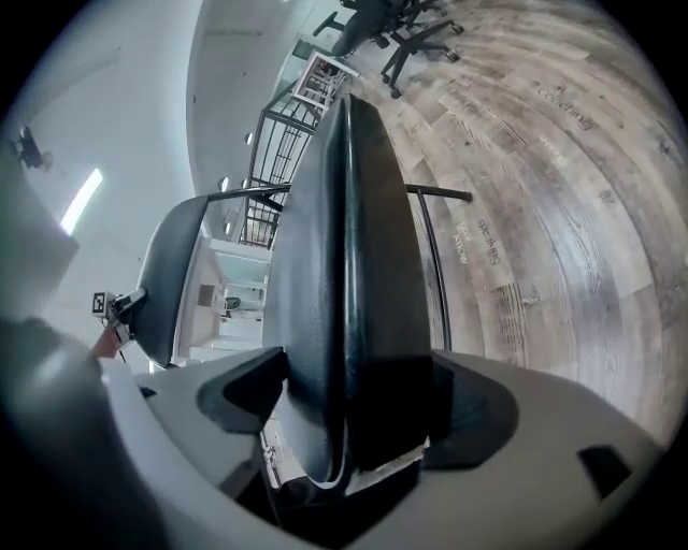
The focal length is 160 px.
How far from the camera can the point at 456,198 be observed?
0.375m

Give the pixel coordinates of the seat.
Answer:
[344,246]

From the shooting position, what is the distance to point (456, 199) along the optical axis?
393 millimetres
